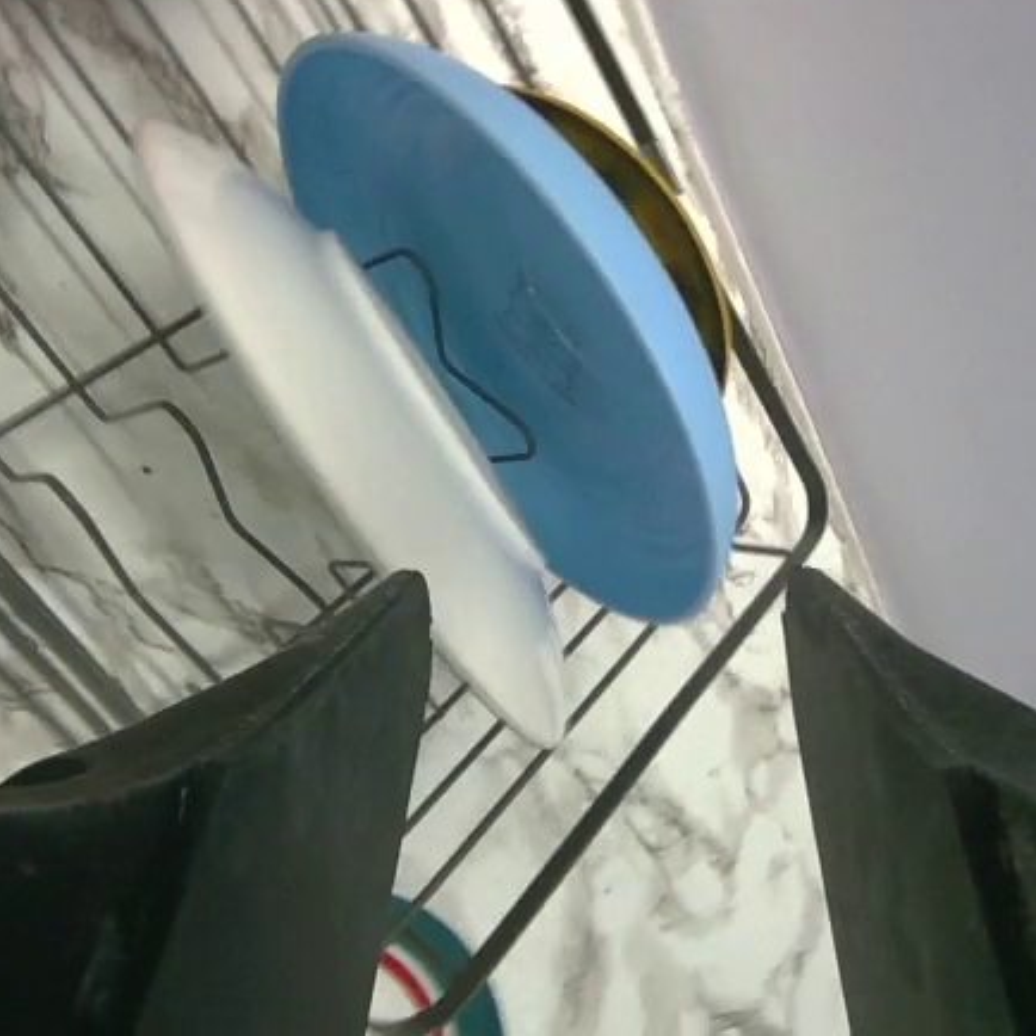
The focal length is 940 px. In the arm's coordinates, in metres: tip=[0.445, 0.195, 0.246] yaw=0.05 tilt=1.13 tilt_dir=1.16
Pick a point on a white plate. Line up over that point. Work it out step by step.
White plate: at (335, 366)
Spot straight below the gripper: (163, 567)
Gap right in the picture ~ -0.014 m, after correcting for the viewing angle (in raw pixels, the point is right of the landing spot)
Gap up in the picture ~ 0.045 m
Picture right, in the arm's axes = (cos(yaw), sin(yaw)) = (cos(0.05), sin(0.05)) = (0.999, 0.050)
Picture up, in the arm's axes = (-sin(yaw), cos(yaw)) = (-0.050, 0.999)
Move = gap right * picture right + gap up * picture up = -0.014 * (0.999, 0.050) + 0.045 * (-0.050, 0.999) = (-0.016, 0.044) m
New position = tip + move = (0.445, 0.195) + (-0.016, 0.044) = (0.429, 0.239) m
Distance to move = sqrt((-0.016)**2 + 0.044**2) = 0.047 m
Lined up before the move (within 0.02 m)? 0.047 >= 0.02, so no
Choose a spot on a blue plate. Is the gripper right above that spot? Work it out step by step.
Blue plate: at (414, 153)
Spot straight below the gripper: (163, 567)
Gap right in the picture ~ 0.023 m
Gap up in the picture ~ 0.111 m
Picture right, in the arm's axes = (cos(yaw), sin(yaw)) = (cos(0.05), sin(0.05)) = (0.999, 0.050)
Picture up, in the arm's axes = (-sin(yaw), cos(yaw)) = (-0.050, 0.999)
Move = gap right * picture right + gap up * picture up = 0.023 * (0.999, 0.050) + 0.111 * (-0.050, 0.999) = (0.017, 0.112) m
New position = tip + move = (0.445, 0.195) + (0.017, 0.112) = (0.462, 0.307) m
Distance to move = sqrt(0.017**2 + 0.112**2) = 0.113 m
Lined up (within 0.02 m)? 0.113 >= 0.02, so no
